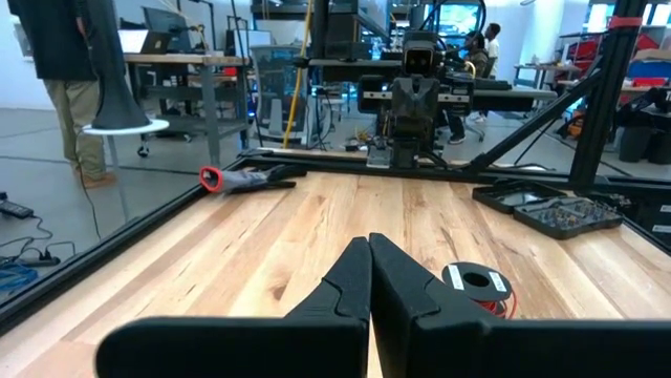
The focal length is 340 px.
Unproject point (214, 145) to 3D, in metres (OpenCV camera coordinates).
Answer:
(-1.092, -0.415, 2.992)

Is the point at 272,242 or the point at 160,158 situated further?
the point at 160,158

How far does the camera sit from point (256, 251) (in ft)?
1.526

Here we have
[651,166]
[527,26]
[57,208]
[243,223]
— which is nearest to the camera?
[243,223]

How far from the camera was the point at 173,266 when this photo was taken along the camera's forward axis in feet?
1.406

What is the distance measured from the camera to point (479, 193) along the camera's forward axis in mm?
650

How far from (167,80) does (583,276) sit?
4199 mm

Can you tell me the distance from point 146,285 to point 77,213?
258.1cm

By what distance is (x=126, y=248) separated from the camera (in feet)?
1.509

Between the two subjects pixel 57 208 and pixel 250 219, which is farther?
pixel 57 208

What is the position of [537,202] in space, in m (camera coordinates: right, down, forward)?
(0.350, 0.017, 0.594)

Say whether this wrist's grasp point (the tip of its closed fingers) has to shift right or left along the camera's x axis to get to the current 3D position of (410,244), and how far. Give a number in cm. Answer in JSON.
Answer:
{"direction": "right", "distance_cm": 9.4}

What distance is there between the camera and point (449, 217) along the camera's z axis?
57.8 cm

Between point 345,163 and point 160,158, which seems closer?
point 345,163

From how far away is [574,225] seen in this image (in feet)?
1.698

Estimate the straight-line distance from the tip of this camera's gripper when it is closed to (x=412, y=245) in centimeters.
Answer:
39.5

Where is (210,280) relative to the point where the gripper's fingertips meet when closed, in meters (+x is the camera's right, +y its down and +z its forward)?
(-0.162, 0.086, 0.293)

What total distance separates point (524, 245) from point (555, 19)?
552.0cm

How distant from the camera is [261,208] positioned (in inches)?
23.69

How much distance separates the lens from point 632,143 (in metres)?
3.872

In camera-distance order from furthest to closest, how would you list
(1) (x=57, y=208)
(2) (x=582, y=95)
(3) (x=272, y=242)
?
(1) (x=57, y=208) → (2) (x=582, y=95) → (3) (x=272, y=242)

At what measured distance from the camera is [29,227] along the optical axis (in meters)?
2.191

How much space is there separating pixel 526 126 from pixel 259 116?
2380 mm

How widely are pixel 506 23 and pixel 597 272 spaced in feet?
17.917

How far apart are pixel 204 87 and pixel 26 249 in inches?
63.87

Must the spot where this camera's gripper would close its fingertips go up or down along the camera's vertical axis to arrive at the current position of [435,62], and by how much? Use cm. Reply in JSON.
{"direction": "up", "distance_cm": 23.5}

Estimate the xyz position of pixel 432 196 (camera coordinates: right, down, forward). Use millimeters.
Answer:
(184, 8, 665)
